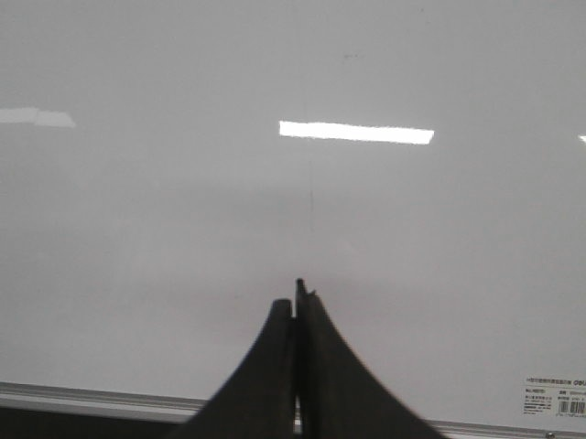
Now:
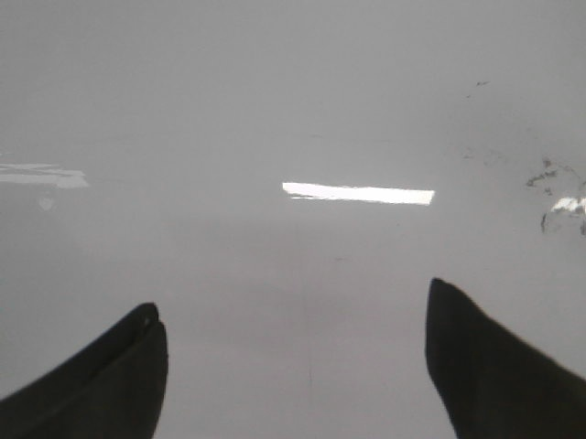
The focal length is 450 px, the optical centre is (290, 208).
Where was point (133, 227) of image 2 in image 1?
[92, 20]
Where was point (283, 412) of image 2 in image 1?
[280, 237]
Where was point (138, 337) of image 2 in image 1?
on the gripper
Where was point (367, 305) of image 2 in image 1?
[382, 110]
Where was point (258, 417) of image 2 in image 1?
[251, 243]
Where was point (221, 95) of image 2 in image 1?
out of view
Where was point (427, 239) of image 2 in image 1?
[458, 26]
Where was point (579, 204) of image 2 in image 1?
out of view
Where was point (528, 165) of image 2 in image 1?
out of view
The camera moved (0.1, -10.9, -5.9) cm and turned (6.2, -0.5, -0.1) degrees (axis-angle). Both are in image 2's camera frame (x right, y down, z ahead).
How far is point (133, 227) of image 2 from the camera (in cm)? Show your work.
In image 1: (92, 20)
Lens distortion: small
Without the rotation = (92, 20) rotated by (-6.2, 0.5, 0.1) degrees = (104, 75)
Shift in y = 75 - 227 = -152 px
Pixels from centre = 75 - 208 = -133 px
Depth = (focal length × move down - pixels from centre × move ahead) / shift = (450 × (-10.9) - (-133) × (-5.9)) / (-152) = (-4905 - 784.7) / (-152) = -5689.7 / (-152) = 37.4 cm
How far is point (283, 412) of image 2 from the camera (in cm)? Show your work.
In image 1: (280, 237)
Lens distortion: small
Without the rotation = (280, 237) rotated by (-6.2, 0.5, 0.1) degrees = (284, 286)
Shift in y = 286 - 412 = -126 px
Pixels from centre = 286 - 208 = 78 px
Depth = (focal length × move down - pixels from centre × move ahead) / shift = (450 × (-10.9) - 78 × (-5.9)) / (-126) = (-4905 - (-460.2)) / (-126) = -4444.8 / (-126) = 35.3 cm
